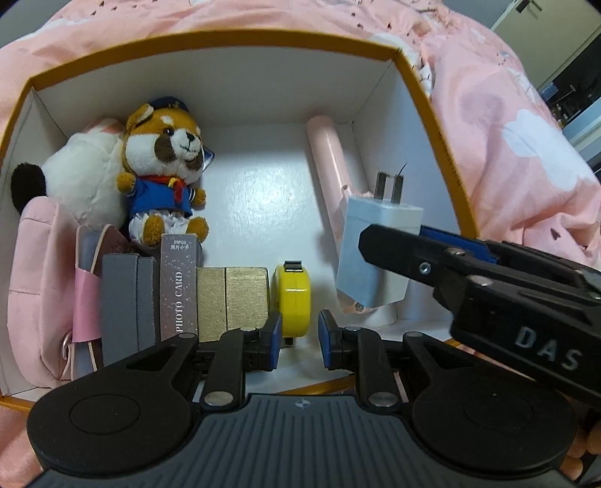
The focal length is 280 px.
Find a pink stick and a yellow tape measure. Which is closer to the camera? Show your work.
Pink stick: pixel (326, 149), depth: about 23.5 cm
Yellow tape measure: pixel (295, 296), depth: about 16.3 cm
Compare the depths: 16.3 < 23.5
Answer: yellow tape measure
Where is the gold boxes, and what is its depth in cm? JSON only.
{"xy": [233, 296], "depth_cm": 15.7}
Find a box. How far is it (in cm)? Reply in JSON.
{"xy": [210, 38], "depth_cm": 13.5}
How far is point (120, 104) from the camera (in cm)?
16.0
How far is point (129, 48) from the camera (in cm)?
11.7
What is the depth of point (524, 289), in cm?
6.2
